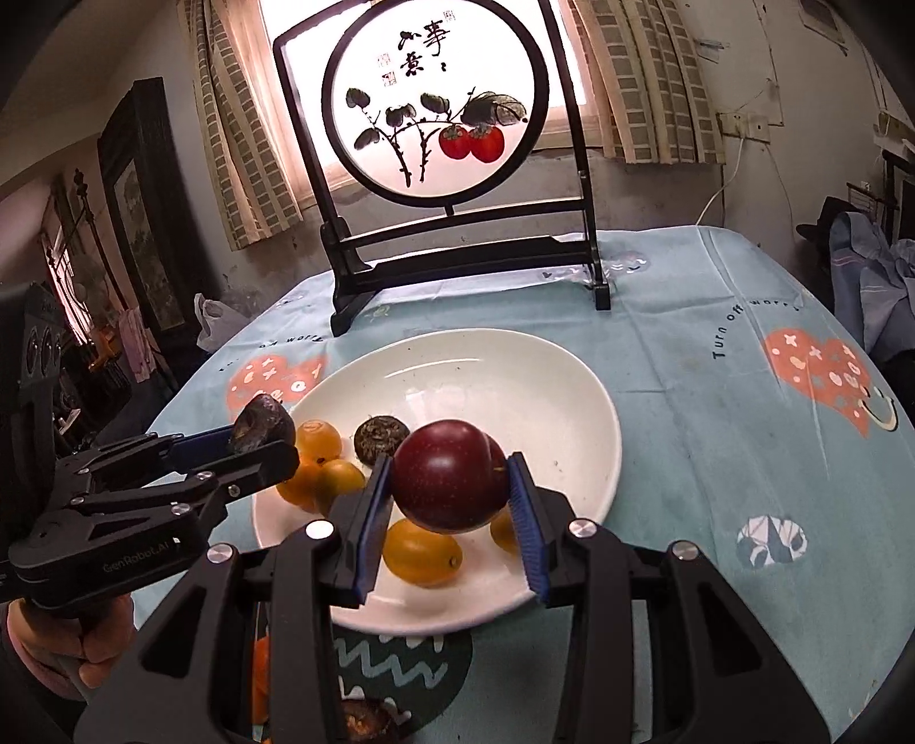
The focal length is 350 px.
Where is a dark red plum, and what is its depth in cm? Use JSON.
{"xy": [446, 484], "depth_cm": 10.2}
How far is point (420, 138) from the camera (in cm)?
35.9
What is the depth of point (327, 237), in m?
0.440
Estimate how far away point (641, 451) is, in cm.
20.8
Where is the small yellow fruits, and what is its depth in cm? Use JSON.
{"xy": [421, 551], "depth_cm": 15.2}
